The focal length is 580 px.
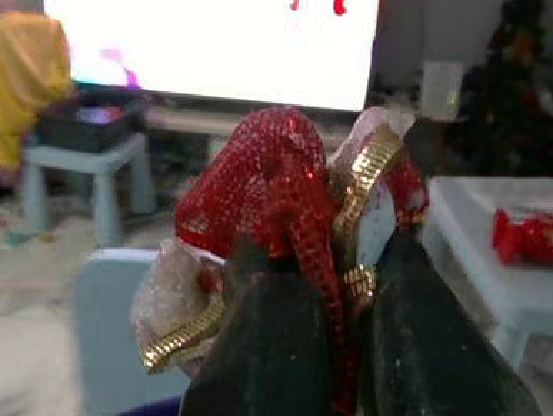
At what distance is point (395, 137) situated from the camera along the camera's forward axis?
8.6 centimetres

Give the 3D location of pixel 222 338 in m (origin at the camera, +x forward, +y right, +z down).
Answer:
(0.068, -0.006, 0.015)

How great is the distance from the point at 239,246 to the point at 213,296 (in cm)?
2.6

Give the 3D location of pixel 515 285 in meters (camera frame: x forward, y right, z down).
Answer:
(0.881, 0.366, 0.118)

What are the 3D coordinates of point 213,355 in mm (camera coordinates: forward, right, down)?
(67, -7, 17)

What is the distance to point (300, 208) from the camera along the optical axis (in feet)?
0.26

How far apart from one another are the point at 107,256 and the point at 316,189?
49.2cm

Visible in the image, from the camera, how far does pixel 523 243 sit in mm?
916

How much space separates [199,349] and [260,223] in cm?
3.6

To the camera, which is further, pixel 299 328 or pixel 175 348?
pixel 175 348

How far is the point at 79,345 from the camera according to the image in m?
0.57

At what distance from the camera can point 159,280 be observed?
0.402ft

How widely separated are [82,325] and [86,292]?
35 mm

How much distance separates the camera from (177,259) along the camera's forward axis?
12.3 centimetres

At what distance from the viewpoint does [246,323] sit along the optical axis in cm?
6.7

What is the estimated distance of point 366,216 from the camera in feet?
0.26

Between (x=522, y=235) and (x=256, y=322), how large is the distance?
0.94 m

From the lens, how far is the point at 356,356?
0.08 meters
